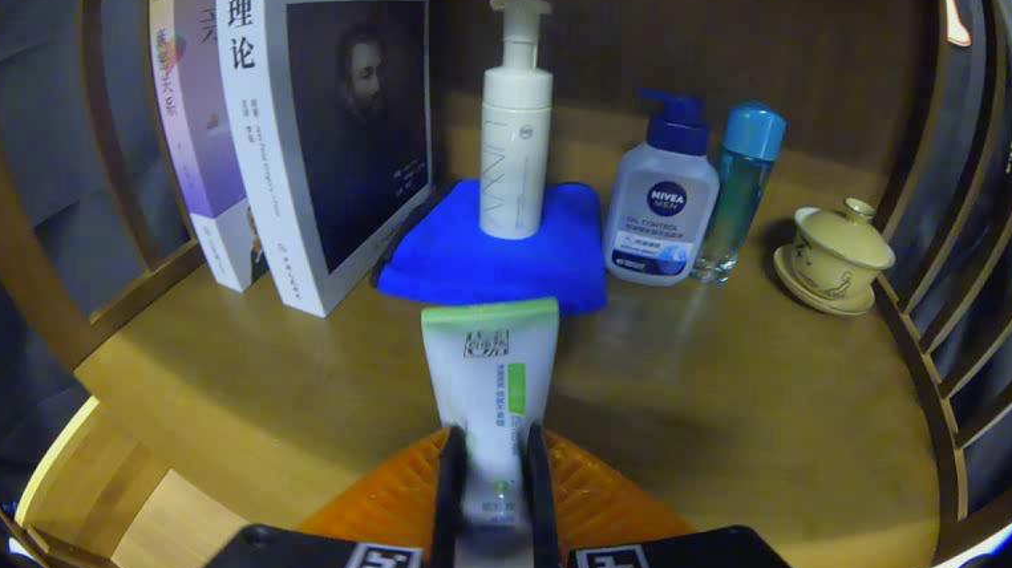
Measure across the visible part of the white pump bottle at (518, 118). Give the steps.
Real size ≈ 4.2 cm
Opposite edges: (480, 116), (551, 120)
Size in pixels = √((551 − 480)² + (120 − 116)²) = 71 px
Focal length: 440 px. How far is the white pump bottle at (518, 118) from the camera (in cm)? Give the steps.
Depth = focal length × real size / size in pixels = 440 × 4.2 / 71 = 26.0 cm
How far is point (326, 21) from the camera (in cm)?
16.9
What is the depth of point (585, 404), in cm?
19.7
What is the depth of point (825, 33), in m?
0.214
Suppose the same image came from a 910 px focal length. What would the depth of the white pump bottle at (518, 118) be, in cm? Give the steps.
Depth = focal length × real size / size in pixels = 910 × 4.2 / 71 = 53.8 cm
